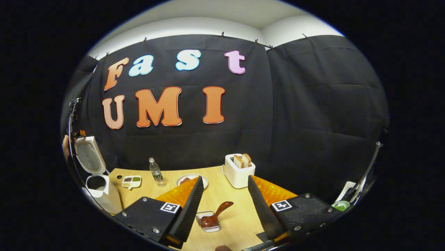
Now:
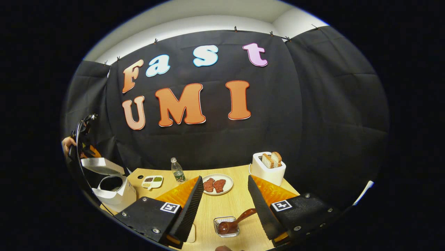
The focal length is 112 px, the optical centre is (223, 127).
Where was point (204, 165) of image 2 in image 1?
[179, 165]
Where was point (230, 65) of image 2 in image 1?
[210, 71]
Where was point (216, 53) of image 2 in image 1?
[198, 58]
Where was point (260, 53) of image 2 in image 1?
[240, 60]
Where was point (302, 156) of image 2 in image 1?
[272, 158]
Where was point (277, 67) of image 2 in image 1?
[254, 75]
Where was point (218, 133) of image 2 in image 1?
[192, 135]
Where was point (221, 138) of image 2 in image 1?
[195, 140]
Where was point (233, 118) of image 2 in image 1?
[207, 122]
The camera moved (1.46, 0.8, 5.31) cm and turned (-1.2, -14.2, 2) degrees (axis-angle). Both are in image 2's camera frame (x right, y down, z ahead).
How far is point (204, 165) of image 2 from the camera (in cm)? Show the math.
Same point in image 1: (179, 165)
Lens distortion: too large to triangulate
Depth by eye ≈ 83.4 cm
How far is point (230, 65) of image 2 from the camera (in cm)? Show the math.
Same point in image 1: (210, 71)
Lens distortion: too large to triangulate
Depth by eye ≈ 68.6 cm
